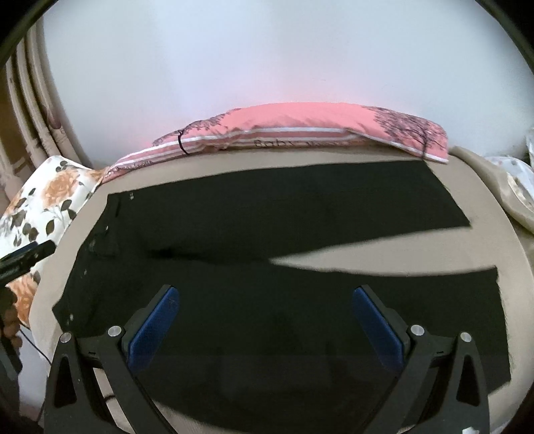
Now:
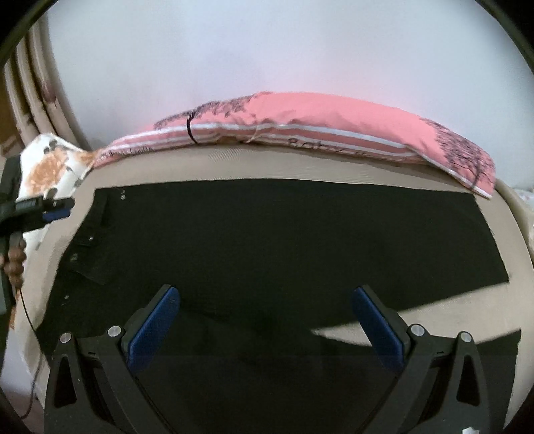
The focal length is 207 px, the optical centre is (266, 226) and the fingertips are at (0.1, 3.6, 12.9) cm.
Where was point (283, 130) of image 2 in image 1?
[248, 135]
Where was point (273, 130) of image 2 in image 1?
[241, 136]
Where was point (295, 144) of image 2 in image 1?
[260, 144]
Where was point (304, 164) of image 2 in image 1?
[268, 157]
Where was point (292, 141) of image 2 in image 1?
[257, 142]
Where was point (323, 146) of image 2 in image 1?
[280, 143]
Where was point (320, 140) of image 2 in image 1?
[276, 138]
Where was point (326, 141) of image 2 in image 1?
[282, 138]
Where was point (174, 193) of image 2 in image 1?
[172, 192]
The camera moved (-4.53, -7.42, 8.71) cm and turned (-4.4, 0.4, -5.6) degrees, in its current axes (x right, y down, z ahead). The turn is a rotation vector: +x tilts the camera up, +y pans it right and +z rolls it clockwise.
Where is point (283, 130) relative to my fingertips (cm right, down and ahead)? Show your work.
Same point in image 1: (248, 135)
Lens distortion: too large to triangulate
Estimated depth ≈ 30.1 cm
Right of the camera ≈ 2.7 cm
Down from the camera ≈ -15.2 cm
From the fingertips = (right, down, depth) - fingertips = (2.7, -15.2, 30.1) - (0.1, 3.6, 12.9) = (2.6, -18.8, 17.2) cm
Between the fingers? no
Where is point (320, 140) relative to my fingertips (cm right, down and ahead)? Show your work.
Same point in image 1: (276, 138)
Lens distortion: too large to triangulate
Estimated depth ≈ 29.8 cm
Right of the camera ≈ 8.5 cm
Down from the camera ≈ -13.6 cm
From the fingertips = (right, down, depth) - fingertips = (8.5, -13.6, 29.8) - (0.1, 3.6, 12.9) = (8.4, -17.2, 16.9) cm
Between the fingers? no
